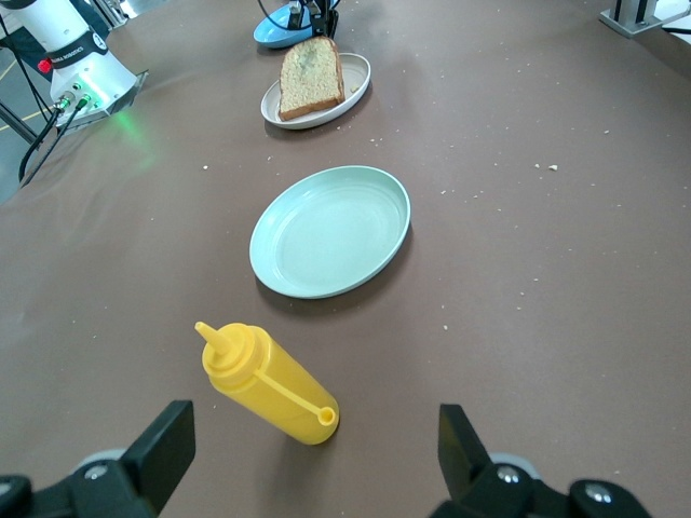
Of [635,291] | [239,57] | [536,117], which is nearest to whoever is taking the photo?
[635,291]

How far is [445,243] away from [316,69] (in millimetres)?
465

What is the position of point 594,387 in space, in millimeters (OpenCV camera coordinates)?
(190, 98, 320)

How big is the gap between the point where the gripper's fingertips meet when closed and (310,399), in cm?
16.4

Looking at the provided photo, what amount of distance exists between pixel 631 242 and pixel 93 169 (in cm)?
92.7

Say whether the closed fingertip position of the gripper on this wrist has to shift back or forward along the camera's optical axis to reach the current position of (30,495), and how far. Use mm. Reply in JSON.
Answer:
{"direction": "back", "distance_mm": 61}

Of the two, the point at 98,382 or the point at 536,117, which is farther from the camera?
the point at 536,117

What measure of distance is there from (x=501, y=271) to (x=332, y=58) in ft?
1.75

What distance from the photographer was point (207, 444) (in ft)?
1.30

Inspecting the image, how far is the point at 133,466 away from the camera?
112 millimetres

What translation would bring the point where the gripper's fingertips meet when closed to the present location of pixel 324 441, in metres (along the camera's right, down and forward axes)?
(-0.010, 0.098, 0.198)

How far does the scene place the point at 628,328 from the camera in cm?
33.8

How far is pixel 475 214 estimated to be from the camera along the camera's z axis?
1.513 feet

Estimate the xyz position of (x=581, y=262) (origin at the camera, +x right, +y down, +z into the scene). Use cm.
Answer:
(21.7, 0.2, 38.6)

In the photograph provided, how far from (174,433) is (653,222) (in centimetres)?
43.5

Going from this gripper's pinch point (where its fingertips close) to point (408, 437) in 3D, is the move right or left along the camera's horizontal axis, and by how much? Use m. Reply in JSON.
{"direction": "right", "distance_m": 0.060}

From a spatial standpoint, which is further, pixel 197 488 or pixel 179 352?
pixel 179 352

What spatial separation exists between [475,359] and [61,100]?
1.12 m

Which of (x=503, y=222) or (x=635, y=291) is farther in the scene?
(x=503, y=222)

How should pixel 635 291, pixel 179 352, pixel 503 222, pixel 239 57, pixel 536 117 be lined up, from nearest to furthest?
pixel 635 291 < pixel 503 222 < pixel 179 352 < pixel 536 117 < pixel 239 57

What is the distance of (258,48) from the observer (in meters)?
0.96

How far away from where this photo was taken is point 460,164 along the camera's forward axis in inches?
20.34

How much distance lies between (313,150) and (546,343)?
43.3 cm

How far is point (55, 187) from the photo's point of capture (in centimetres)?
85.4

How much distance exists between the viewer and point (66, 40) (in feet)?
3.06

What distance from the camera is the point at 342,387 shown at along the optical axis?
38.8 cm

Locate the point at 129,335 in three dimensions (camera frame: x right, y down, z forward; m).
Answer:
(-0.277, 0.094, 0.523)
